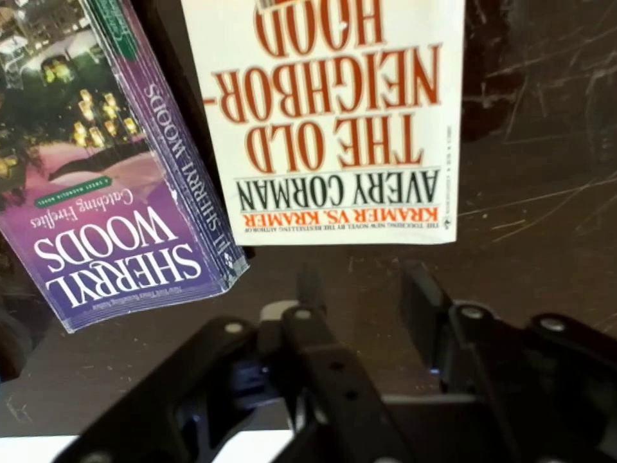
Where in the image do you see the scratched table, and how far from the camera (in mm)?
(563, 270), 235 mm

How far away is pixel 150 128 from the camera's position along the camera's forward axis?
8.26 inches

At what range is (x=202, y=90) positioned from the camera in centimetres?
20.6

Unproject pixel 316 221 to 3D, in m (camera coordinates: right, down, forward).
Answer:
(0.004, -0.005, 0.225)

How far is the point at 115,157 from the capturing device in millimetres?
216

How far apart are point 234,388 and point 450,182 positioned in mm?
138

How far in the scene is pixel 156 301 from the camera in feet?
0.841

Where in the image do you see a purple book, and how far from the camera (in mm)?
(101, 193), 227 mm

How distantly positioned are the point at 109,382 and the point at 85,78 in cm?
24.9

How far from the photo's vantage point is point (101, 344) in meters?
0.337

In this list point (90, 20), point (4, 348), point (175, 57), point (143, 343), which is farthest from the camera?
point (4, 348)

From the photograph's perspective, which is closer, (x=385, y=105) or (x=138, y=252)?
(x=385, y=105)

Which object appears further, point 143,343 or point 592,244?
point 143,343

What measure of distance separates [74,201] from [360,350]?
18.3 centimetres

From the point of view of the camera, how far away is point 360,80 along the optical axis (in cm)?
19.7

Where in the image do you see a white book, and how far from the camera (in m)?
[335, 128], 0.205 m

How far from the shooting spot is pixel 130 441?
0.268ft

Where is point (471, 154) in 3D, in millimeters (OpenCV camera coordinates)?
(72, -34, 215)

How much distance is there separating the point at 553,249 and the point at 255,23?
17.1 cm

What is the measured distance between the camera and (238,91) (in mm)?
203
